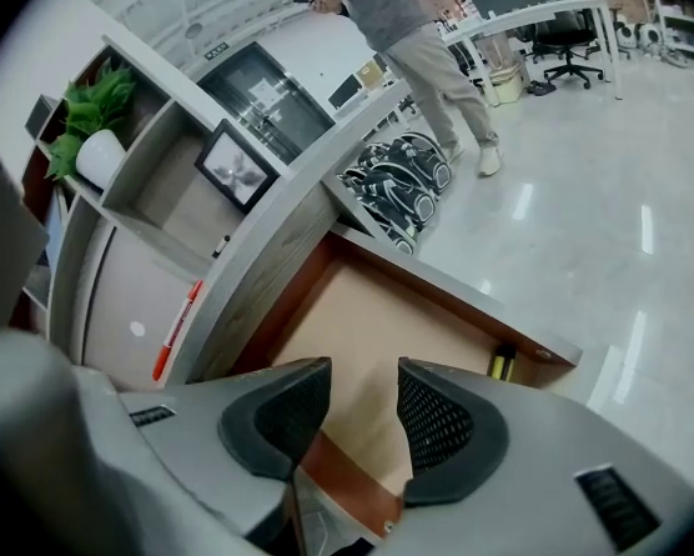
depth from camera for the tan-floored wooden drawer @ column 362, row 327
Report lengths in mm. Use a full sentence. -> The distance between the lens and the tan-floored wooden drawer @ column 362, row 327 is 188 mm.
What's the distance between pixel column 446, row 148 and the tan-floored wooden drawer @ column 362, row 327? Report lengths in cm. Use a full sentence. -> The Euclidean distance from pixel column 446, row 148 to the tan-floored wooden drawer @ column 362, row 327 measures 143.7 cm.
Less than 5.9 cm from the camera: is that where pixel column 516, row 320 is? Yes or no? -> No.
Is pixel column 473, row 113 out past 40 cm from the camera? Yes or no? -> Yes.
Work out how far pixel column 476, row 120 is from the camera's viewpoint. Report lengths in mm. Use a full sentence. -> Looking through the camera, pixel column 476, row 120 is about 652 mm away.
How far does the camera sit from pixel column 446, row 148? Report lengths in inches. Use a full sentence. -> Pixel column 446, row 148 appears at a camera distance of 40.7 in.
